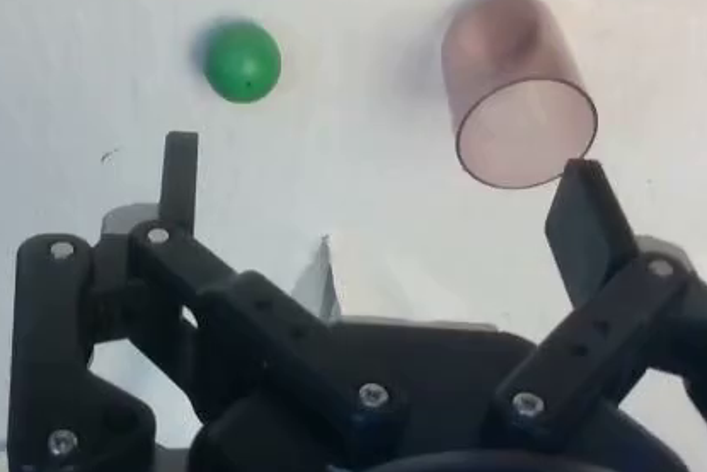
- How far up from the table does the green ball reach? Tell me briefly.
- It stands 3.7 cm high.
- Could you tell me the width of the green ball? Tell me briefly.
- Best guess: 4.0 cm.
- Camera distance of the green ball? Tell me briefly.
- Looks like 56.4 cm.
